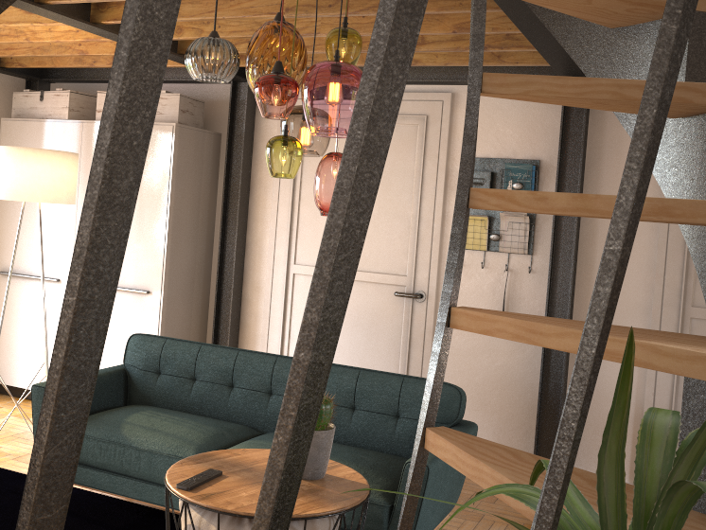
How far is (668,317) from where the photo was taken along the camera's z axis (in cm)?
477

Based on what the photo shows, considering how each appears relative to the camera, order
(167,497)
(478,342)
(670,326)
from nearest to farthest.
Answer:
(167,497), (670,326), (478,342)

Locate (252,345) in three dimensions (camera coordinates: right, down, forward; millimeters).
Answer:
(-699, 559, 5810)

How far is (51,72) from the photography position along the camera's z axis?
6.32 m

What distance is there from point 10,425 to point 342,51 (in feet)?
12.1

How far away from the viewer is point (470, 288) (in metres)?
5.21

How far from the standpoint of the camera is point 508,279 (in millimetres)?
5125

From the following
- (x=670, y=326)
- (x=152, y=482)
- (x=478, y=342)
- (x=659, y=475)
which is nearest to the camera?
(x=659, y=475)

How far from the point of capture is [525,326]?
1.47m

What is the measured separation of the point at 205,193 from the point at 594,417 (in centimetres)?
289

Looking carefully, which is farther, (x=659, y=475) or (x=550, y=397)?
(x=550, y=397)

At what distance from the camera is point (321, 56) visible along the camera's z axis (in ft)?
16.4

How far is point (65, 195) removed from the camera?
4365 mm

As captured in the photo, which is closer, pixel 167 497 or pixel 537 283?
pixel 167 497

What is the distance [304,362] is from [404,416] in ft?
10.8

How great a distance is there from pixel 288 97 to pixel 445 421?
1.79 metres

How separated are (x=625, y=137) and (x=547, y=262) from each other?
842 millimetres

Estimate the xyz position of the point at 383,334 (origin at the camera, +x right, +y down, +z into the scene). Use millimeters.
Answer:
(196, 445, 5427)

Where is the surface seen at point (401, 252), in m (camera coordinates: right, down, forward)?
(0.31, -0.08, 5.37)

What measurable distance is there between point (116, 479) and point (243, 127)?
268 centimetres

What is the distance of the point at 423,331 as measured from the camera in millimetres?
5306

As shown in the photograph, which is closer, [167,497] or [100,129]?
[100,129]

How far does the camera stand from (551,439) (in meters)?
4.97
